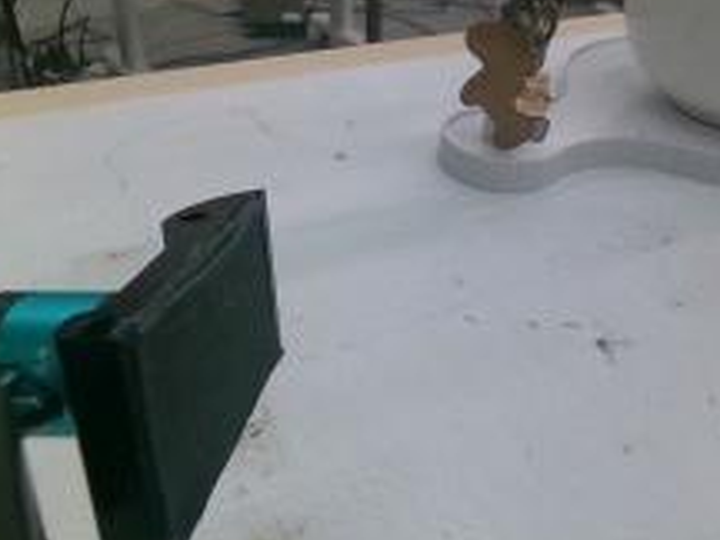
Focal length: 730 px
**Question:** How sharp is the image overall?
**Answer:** Rather soft and slightly blurry.

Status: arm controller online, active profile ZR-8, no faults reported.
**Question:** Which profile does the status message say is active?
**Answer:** The active profile is ZR-8.

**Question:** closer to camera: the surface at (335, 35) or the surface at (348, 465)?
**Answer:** the surface at (348, 465)

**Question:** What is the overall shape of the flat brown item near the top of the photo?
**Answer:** It has a rounded, lobed outline, like a gingerbread figure.

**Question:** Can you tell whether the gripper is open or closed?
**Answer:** No, only one dark finger is clearly visible, so it can't be told for certain.

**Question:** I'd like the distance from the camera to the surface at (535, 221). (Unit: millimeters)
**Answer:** roughly 300 millimeters

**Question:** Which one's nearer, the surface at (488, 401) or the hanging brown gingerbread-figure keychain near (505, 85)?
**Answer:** the surface at (488, 401)

